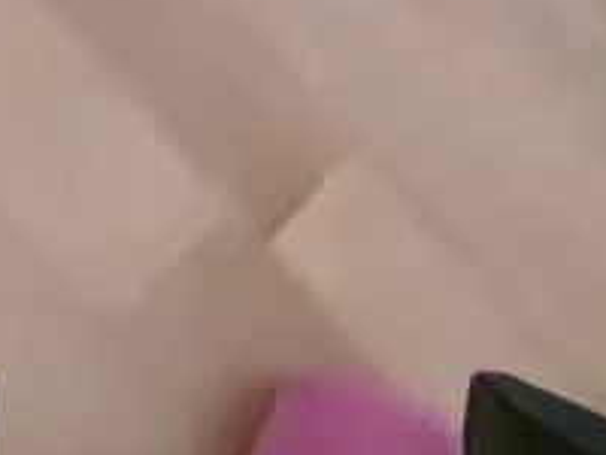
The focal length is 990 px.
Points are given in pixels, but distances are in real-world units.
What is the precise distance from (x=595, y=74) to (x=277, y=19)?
126 mm

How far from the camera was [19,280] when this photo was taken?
0.244 m

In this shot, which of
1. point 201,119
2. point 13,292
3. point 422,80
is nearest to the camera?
point 13,292

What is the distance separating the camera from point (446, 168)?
321mm

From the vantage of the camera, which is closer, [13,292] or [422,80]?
[13,292]

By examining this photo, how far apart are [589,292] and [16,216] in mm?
197

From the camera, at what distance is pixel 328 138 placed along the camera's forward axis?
0.299 m

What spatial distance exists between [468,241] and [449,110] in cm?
4.2

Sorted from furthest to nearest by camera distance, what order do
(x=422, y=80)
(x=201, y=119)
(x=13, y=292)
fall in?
1. (x=422, y=80)
2. (x=201, y=119)
3. (x=13, y=292)

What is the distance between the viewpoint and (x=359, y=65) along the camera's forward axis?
1.011 ft

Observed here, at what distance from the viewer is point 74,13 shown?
26.1 centimetres

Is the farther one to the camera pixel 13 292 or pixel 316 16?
pixel 316 16

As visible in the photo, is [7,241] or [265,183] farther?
[265,183]

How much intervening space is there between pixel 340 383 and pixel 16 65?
128mm

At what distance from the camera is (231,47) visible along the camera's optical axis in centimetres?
28.5

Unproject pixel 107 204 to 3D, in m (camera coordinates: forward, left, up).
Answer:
(0.259, 0.053, 0.006)

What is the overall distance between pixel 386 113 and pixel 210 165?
6.4 cm

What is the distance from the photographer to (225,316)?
273mm

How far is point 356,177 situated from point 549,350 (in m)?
0.090

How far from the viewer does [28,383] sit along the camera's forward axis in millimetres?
242

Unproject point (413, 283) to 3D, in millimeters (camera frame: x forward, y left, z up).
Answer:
(308, -32, -17)

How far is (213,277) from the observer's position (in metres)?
0.273

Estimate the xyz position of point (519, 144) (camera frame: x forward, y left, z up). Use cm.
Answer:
(33.9, -6.9, 2.7)
